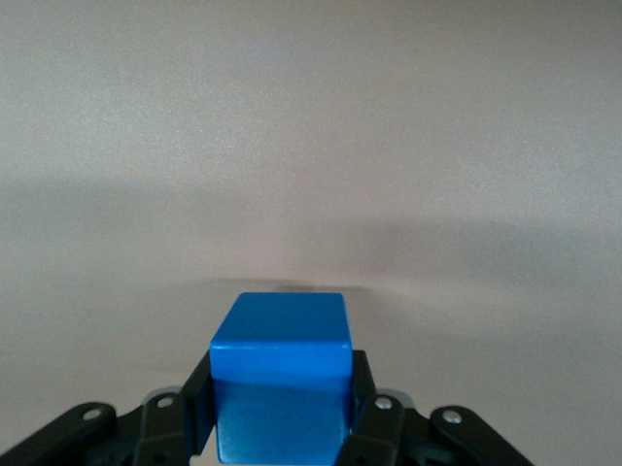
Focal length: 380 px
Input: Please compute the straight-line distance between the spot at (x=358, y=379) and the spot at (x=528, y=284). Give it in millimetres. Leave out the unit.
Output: 127
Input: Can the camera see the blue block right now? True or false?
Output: True
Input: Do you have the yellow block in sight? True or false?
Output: False
